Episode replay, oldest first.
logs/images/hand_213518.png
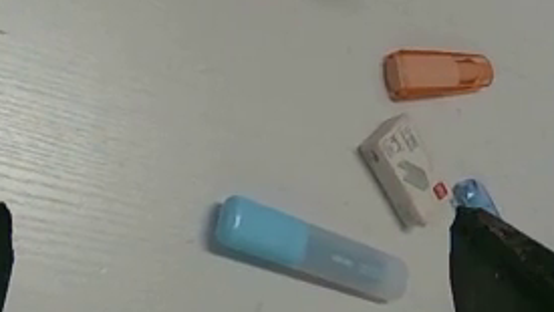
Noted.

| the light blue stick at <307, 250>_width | 2.4 cm. |
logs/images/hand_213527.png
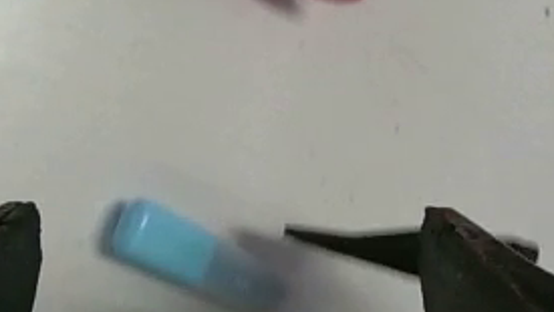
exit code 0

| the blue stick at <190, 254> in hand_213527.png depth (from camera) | 32.7 cm. |
